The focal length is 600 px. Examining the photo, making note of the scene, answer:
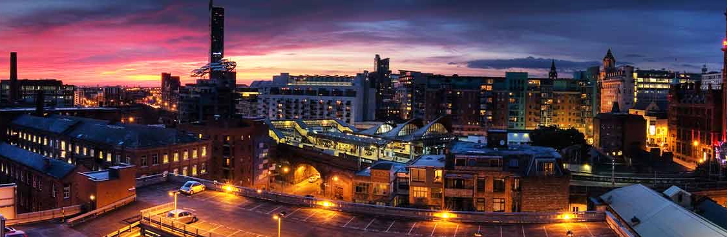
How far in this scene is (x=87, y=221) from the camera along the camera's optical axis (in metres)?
37.4

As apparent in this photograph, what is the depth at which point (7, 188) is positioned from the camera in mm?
40522

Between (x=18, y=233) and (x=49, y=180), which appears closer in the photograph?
(x=18, y=233)

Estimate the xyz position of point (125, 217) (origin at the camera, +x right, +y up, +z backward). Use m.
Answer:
(-15.02, -6.27, -38.08)

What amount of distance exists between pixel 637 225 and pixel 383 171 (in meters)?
29.9

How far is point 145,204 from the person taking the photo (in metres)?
41.8

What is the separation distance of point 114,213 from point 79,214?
2.06 metres

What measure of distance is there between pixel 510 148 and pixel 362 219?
3107cm

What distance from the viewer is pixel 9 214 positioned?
135ft

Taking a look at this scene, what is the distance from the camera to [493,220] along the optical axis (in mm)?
38432

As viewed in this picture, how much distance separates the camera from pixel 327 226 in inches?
1446

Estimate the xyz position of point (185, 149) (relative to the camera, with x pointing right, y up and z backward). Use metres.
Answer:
(-23.06, -4.07, -78.14)

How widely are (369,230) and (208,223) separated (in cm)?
991

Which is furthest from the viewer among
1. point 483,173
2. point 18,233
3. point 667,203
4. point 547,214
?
point 483,173

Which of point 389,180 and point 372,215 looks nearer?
point 372,215

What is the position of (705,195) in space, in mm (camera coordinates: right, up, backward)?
(40372, -9053, -71177)

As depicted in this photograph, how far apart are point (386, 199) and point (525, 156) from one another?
60.6ft

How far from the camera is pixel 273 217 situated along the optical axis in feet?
120

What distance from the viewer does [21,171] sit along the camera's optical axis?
63611mm

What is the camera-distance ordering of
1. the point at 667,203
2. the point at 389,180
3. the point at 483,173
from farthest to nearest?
the point at 389,180 > the point at 483,173 > the point at 667,203

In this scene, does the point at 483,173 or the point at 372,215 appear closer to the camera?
the point at 372,215

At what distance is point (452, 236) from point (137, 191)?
24.7m

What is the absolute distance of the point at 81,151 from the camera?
79891mm
